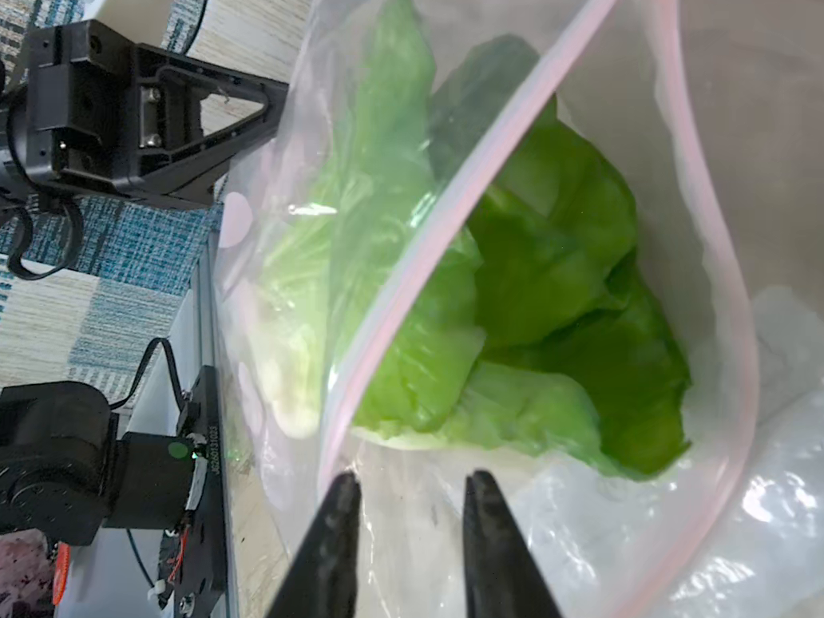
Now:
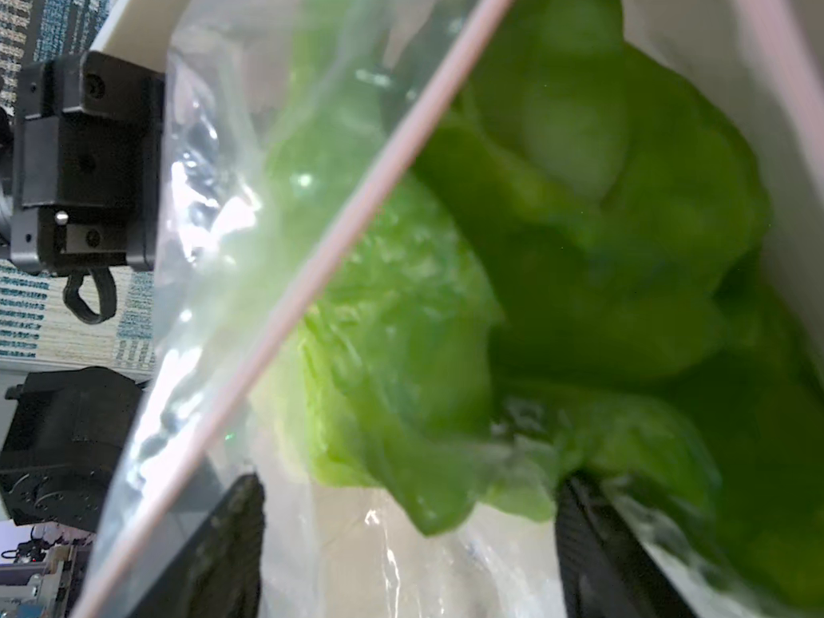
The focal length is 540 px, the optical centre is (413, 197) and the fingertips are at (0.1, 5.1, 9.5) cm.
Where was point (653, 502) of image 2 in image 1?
[560, 426]
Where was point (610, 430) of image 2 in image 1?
[537, 393]
